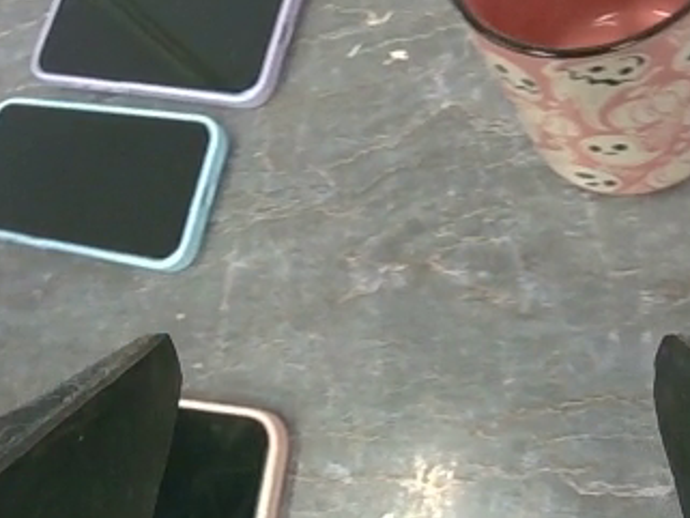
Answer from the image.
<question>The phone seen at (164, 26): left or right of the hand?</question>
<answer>Left.</answer>
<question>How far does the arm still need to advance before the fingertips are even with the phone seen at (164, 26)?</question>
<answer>About 0.279 m.</answer>
